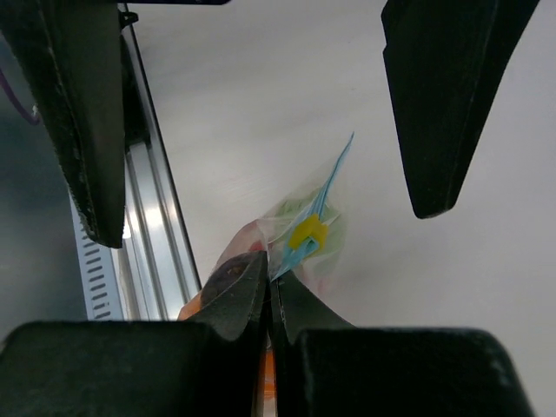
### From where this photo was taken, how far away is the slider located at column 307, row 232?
It's roughly 112 mm from the lens.

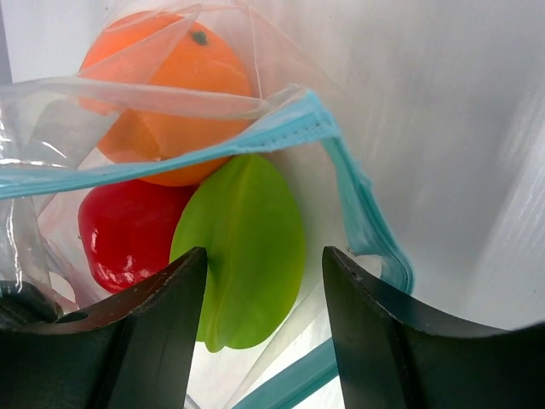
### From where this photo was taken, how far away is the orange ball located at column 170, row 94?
It's roughly 135 mm from the lens.

